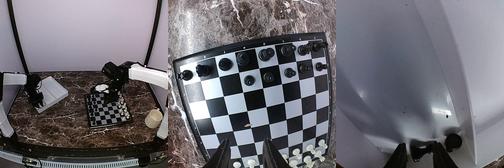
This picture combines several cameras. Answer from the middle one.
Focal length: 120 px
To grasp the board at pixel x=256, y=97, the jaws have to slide right.
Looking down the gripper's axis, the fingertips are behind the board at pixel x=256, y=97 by 3.9 in.
